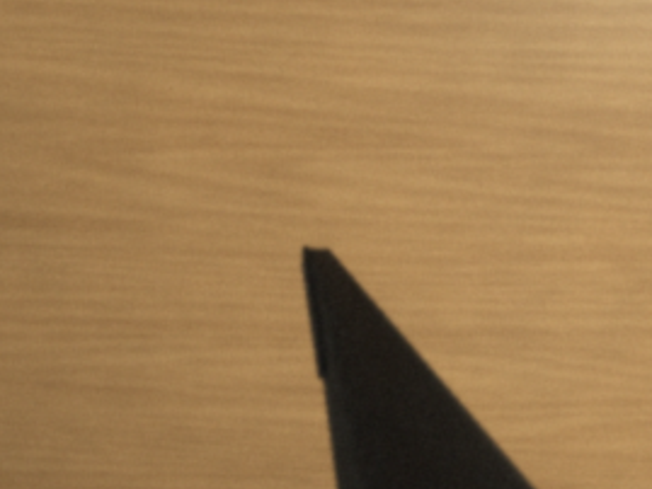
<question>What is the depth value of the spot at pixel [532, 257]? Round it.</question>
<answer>approximately 31 centimetres</answer>
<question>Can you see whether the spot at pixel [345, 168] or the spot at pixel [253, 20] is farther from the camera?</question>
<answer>the spot at pixel [345, 168]</answer>
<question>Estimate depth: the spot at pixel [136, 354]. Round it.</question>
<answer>approximately 32 centimetres</answer>
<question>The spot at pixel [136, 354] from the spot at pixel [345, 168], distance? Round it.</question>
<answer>approximately 14 centimetres</answer>
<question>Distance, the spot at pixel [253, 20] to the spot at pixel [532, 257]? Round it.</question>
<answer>approximately 17 centimetres</answer>
